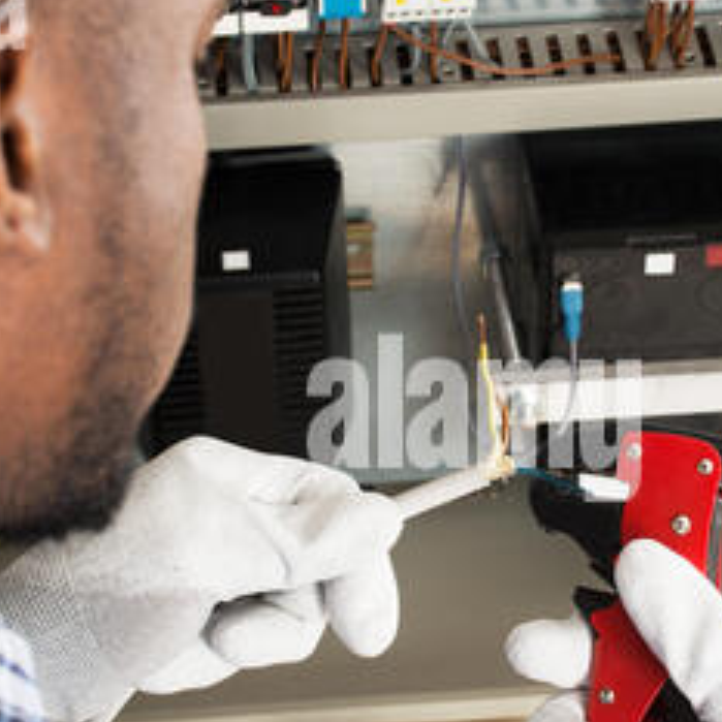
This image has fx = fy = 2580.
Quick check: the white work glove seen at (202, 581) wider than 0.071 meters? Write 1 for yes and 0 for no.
1
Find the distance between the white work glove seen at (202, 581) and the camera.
Roughly 1.005 meters from the viewpoint.
